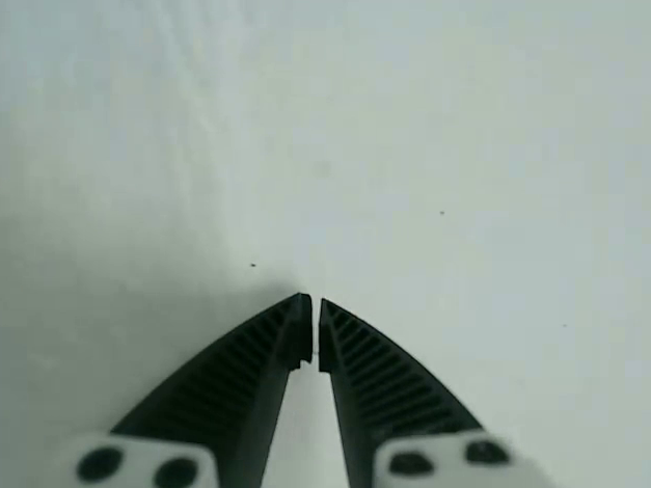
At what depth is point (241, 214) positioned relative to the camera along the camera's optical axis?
123mm

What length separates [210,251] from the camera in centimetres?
12.2

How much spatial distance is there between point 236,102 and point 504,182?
8.3 centimetres

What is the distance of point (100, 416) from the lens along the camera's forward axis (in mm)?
117

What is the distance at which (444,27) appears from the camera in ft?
0.447

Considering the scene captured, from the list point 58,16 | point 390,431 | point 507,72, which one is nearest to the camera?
point 390,431

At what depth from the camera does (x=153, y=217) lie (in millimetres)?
118

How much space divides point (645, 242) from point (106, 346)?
170 millimetres

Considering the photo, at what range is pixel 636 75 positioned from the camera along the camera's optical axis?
15.7 centimetres

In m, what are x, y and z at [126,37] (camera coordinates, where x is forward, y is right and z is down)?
(0.113, -0.048, -0.050)

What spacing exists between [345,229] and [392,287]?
0.073 ft

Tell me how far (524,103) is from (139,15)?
111 mm

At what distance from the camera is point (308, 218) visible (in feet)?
0.421

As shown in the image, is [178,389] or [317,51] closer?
[178,389]

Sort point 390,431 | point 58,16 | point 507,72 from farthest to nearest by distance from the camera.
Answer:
point 507,72
point 58,16
point 390,431

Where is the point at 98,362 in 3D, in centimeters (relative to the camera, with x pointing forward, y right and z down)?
(11.7, -5.6, 2.9)

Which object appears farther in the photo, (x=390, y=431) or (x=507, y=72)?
(x=507, y=72)

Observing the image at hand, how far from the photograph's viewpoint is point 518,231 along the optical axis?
147 mm

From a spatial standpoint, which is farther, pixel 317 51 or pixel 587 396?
pixel 587 396

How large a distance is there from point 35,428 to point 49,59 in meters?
0.088

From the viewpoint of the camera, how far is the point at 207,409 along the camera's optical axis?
3.48 inches

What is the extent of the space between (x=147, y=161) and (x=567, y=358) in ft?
0.462

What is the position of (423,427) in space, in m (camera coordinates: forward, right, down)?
(0.086, 0.018, 0.033)
